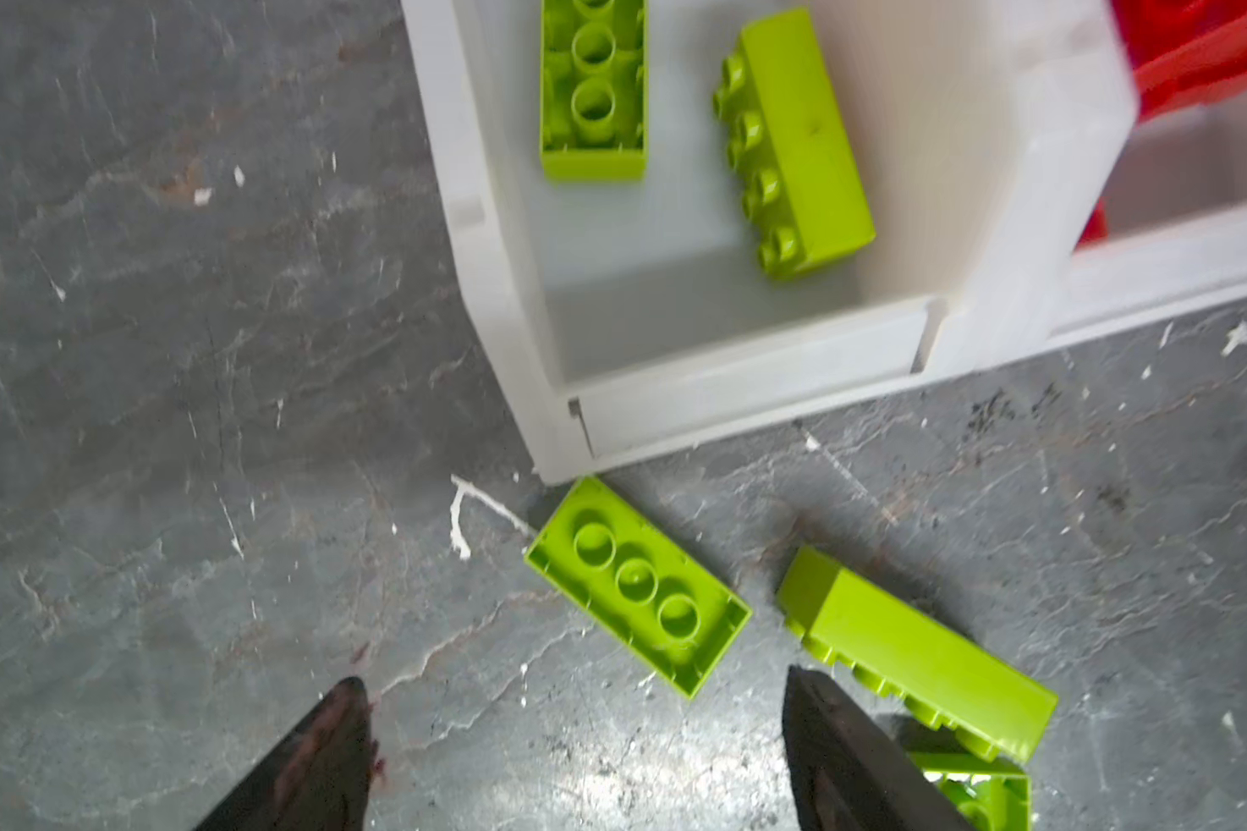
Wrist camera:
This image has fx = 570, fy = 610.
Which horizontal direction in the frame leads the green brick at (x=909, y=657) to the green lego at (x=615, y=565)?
Left
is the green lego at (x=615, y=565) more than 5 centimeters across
No
